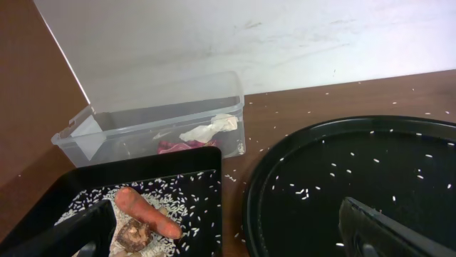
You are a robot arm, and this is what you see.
How distant is the orange carrot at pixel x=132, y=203 from the gripper fingertips in inches? Answer in JSON. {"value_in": 10.0}
